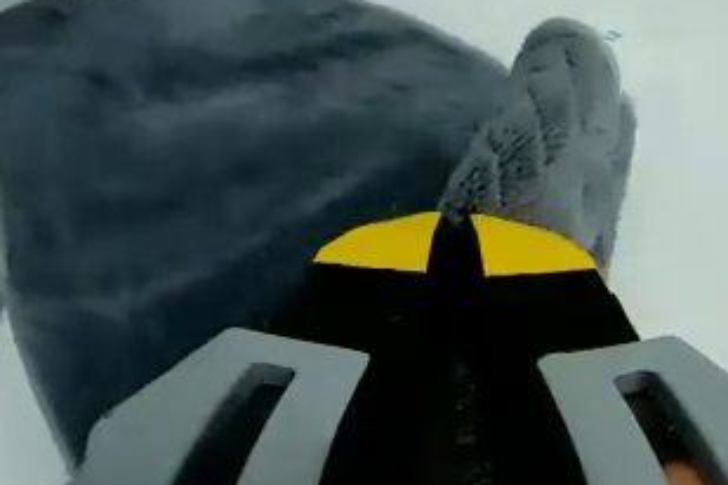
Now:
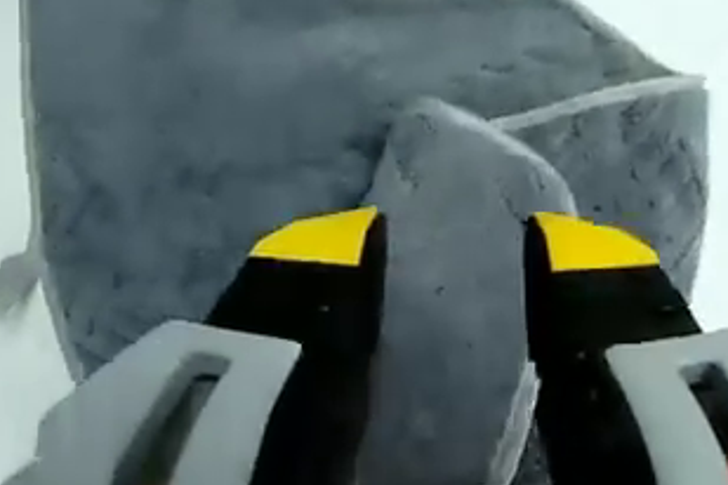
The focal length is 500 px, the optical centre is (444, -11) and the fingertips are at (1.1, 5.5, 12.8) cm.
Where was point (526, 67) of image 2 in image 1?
[391, 96]
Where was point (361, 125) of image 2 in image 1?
[261, 168]
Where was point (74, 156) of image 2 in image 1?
[35, 221]
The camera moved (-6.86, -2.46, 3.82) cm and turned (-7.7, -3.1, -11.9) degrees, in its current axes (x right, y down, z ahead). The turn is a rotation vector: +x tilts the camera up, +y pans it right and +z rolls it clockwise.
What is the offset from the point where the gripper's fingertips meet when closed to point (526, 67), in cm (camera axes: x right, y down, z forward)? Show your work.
Same point in image 1: (391, 96)
Lens distortion: small
Corrected for the turn = (391, 96) rotated by (7.7, 3.1, 11.9) degrees = (405, 17)
Shift in x = 405 - 526 = -121 px
Pixels from centre = 405 - 444 = -39 px
Depth = (focal length * move right - pixels from centre * move ahead) / shift = (500 * (-6.86) - (-39) * 3.82) / (-121) = (-3430 - (-148.98)) / (-121) = -3281.02 / (-121) = 27.1 cm
Right of the camera = (x - centre x) * depth / focal length = (526 - 444) * 27.1 / 500 = 4.4 cm
Down from the camera = (y - centre y) * depth / focal length = (67 - (-11)) * 27.1 / 500 = 4.2 cm
From the fingertips = (right, down, depth) - fingertips = (4.4, 4.2, 27.1) - (1.1, 5.5, 12.8) = (3.3, -1.3, 14.3) cm
Between the fingers? no
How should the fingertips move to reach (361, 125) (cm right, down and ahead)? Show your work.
Same point in image 1: (261, 168)
Lens distortion: too large to triangulate
Depth: about 22.7 cm
Right of the camera: about -3.9 cm
Down from the camera: about 6.4 cm
From the fingertips = (right, down, depth) - fingertips = (-3.9, 6.4, 22.7) - (1.1, 5.5, 12.8) = (-5.0, 0.9, 9.9) cm
Between the fingers? no
